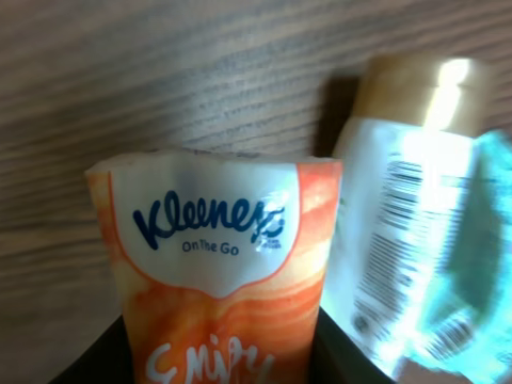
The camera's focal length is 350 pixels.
Input: gripper has to go right for the gold cap? (Y/N)
Output: Y.
Input: Wrist camera view: which way, up or down, to aim the gripper at the packet at pixel x=218, y=222?
Output: Up.
Input: Camera-to-gold cap range?
Output: Approx. 0.12 metres.
Input: In the gripper frame, how far must I translate up or down so I'm aligned with the gold cap?
Output: Up 0.05 metres.
